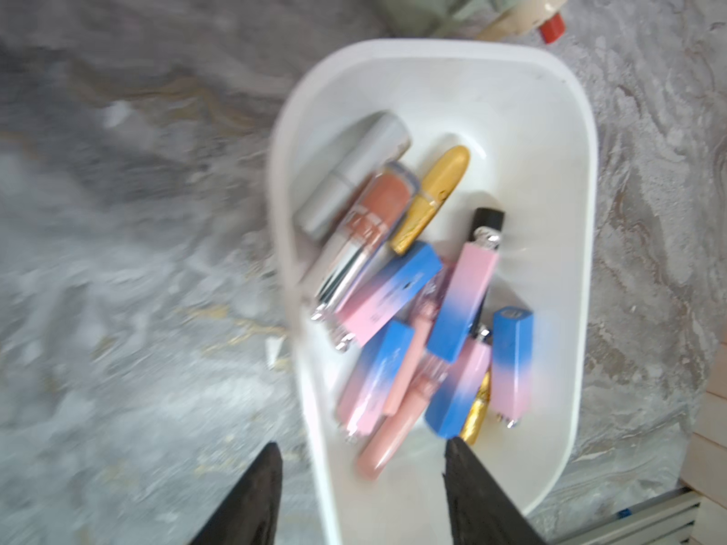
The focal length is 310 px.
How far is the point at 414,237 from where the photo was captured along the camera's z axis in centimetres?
18.1

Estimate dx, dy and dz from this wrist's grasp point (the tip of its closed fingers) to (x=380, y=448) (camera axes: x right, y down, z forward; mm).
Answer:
(12, 61, 113)

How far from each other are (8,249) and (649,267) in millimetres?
466

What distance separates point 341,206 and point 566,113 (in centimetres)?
11.4

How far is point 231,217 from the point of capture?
16.0cm

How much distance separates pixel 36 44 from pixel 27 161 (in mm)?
43

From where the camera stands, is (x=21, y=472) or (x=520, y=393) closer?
(x=21, y=472)

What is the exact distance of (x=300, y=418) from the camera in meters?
0.195

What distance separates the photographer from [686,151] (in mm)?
285

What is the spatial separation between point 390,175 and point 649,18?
0.263 m

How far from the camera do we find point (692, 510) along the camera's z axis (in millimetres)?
445

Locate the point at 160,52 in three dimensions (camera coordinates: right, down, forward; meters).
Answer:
(-0.090, -0.091, 0.138)

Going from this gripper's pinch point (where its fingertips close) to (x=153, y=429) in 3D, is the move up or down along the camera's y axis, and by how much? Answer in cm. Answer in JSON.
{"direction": "down", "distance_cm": 2.8}

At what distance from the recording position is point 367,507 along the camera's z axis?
0.673 ft

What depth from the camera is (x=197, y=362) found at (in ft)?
0.546

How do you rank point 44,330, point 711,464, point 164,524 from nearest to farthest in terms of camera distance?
1. point 44,330
2. point 164,524
3. point 711,464

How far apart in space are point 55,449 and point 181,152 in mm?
152

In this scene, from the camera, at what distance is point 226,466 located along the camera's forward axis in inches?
7.20

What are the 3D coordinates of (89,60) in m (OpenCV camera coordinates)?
(-0.115, -0.084, 0.130)

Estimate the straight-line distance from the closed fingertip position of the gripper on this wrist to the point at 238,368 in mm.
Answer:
108

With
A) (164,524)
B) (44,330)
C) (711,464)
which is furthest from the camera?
(711,464)

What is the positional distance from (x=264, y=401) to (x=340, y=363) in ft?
0.164

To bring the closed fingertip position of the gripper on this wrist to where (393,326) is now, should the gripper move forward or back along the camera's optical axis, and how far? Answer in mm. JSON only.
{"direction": "forward", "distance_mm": 89}

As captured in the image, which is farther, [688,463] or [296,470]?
[688,463]

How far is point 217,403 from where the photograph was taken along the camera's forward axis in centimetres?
17.4

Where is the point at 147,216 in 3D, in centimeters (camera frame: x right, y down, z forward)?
(-10.3, -2.5, 14.7)

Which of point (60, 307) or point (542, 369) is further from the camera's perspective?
point (542, 369)
